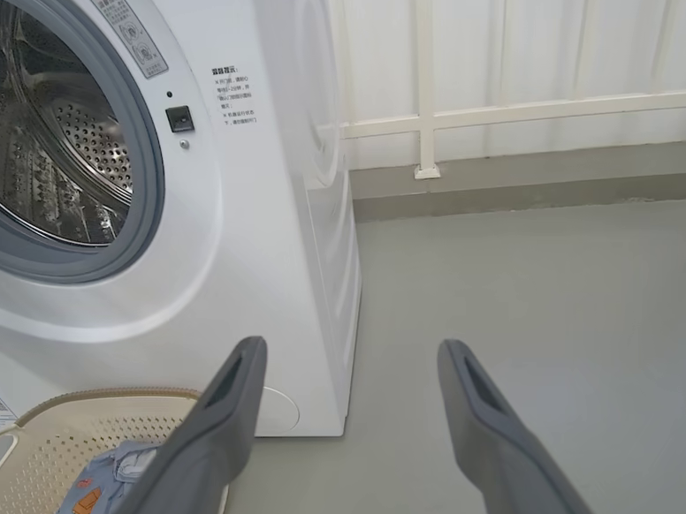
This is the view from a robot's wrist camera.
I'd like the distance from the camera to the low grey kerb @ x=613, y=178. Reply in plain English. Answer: The camera is 103.6cm from the low grey kerb @ x=613, y=178.
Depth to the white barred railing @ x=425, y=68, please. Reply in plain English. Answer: Around 103.3cm.
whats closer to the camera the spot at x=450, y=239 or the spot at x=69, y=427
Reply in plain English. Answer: The spot at x=69, y=427, I think.
